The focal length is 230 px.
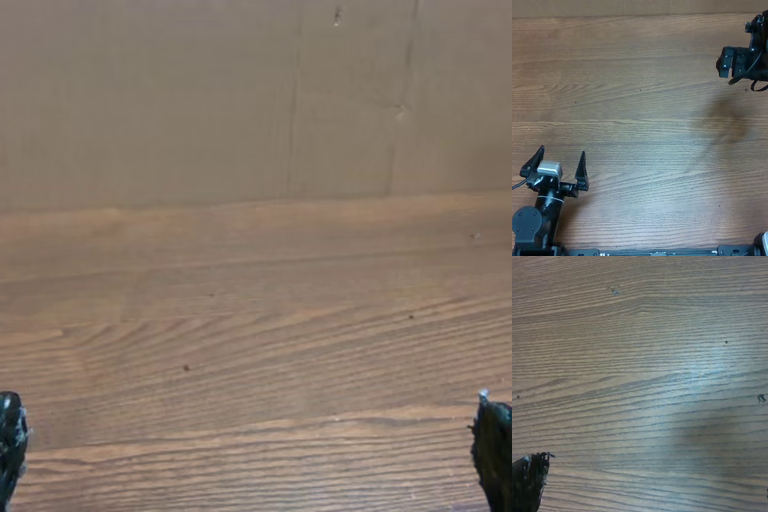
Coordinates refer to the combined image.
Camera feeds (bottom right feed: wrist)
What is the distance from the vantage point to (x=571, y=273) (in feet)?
1.094

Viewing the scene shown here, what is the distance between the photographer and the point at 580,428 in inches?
12.32

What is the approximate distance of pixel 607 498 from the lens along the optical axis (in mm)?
296

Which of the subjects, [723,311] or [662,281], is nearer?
[723,311]

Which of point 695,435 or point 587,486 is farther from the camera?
point 587,486

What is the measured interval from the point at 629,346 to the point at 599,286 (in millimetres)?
97

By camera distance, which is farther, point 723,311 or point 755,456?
point 723,311

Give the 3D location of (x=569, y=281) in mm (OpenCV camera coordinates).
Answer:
(-99, -144, 333)

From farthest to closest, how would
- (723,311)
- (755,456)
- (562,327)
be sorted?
(562,327) > (723,311) > (755,456)

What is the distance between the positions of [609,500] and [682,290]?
11.05 inches

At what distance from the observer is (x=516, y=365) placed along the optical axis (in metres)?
0.348

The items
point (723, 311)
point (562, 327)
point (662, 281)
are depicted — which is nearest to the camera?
point (723, 311)

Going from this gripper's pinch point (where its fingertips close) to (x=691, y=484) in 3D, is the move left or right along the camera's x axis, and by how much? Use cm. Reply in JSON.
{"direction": "right", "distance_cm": 5.3}

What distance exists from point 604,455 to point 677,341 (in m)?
0.173

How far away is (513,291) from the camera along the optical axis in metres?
0.359

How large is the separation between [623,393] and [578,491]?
141mm

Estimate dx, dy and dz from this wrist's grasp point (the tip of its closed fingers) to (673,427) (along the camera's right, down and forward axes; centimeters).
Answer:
(3.3, 1.9, 18.4)

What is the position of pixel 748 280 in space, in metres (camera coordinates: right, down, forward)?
(0.130, -0.125, 0.265)

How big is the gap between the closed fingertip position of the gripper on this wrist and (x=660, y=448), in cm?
19.3

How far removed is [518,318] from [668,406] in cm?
25.6

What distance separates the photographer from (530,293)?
351mm

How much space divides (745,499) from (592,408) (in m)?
0.215

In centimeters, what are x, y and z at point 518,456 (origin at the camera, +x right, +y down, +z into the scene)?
(-16.9, 10.1, 33.7)

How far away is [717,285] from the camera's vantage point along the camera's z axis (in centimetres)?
27.4

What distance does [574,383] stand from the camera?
320 mm

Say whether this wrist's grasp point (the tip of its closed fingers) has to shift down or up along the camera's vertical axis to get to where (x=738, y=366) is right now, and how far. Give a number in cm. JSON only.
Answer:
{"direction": "up", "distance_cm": 5.5}

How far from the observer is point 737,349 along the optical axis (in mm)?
263
